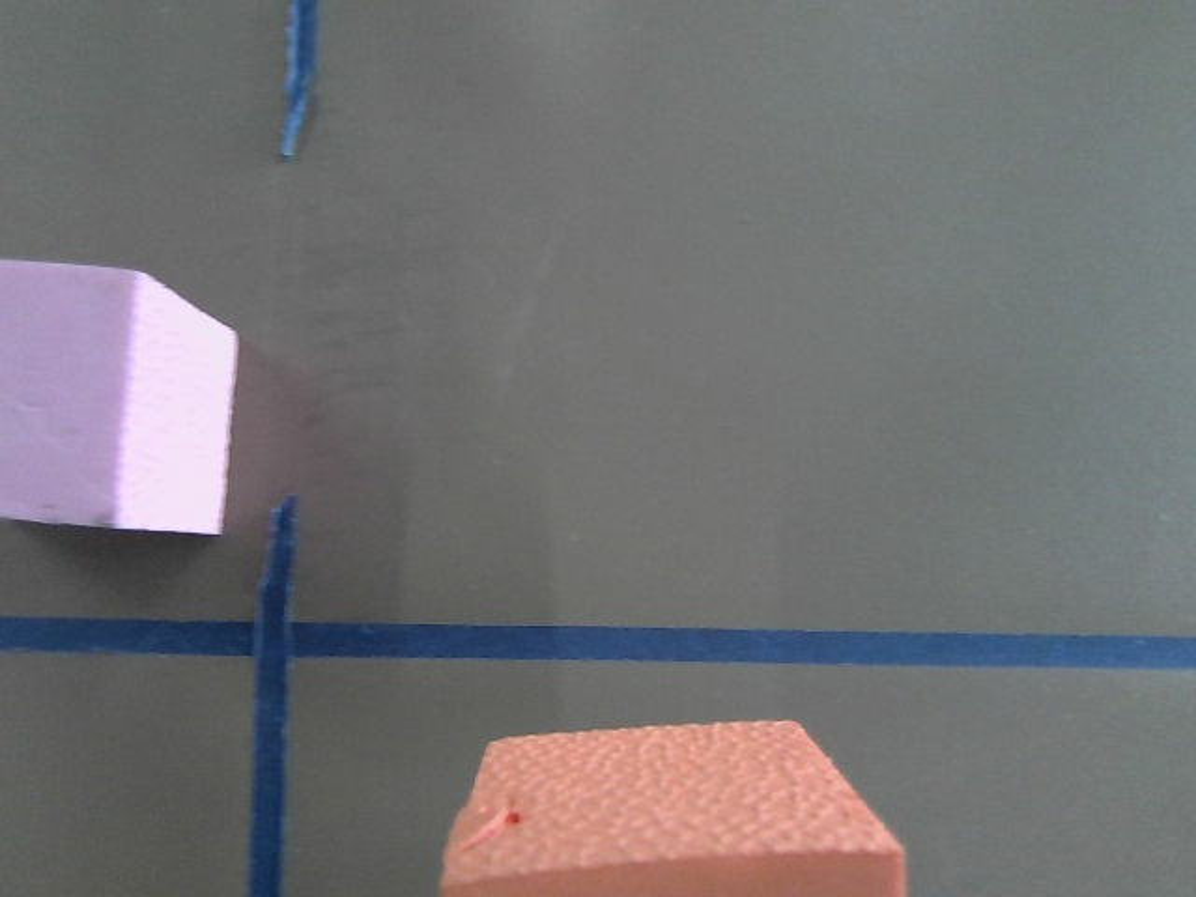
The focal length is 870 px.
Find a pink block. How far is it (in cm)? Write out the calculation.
Position in the image: (118, 374)
Opposite edges: (104, 525), (121, 269)
Size in the image = √((121 − 104)² + (525 − 269)²) = 257 px
Actual size ≈ 5.9 cm
Distance = focal length × actual size ÷ size in the image = 870 × 5.9 ÷ 257 = 20.0 cm
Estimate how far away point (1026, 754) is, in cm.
25.7
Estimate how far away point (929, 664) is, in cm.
25.9
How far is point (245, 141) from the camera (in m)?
0.267
